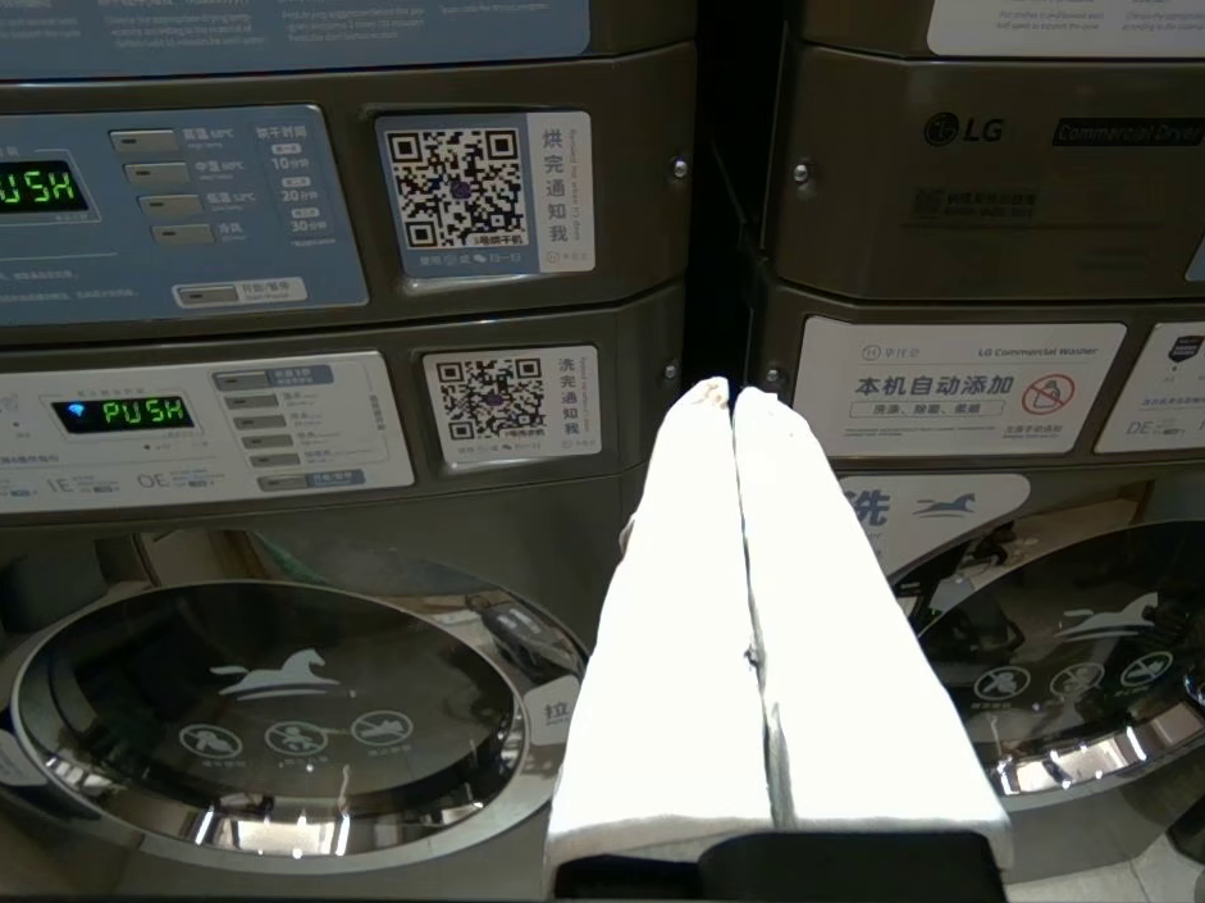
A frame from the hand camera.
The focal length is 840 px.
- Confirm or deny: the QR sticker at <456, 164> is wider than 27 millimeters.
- Yes.
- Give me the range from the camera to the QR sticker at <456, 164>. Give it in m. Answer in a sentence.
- Measured from the camera, the QR sticker at <456, 164> is 0.408 meters away.
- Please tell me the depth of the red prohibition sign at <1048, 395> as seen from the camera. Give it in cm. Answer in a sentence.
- The z-distance from the camera to the red prohibition sign at <1048, 395> is 54.0 centimeters.
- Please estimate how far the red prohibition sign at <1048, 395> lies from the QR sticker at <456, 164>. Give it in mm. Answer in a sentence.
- The distance from the red prohibition sign at <1048, 395> to the QR sticker at <456, 164> is 390 millimeters.
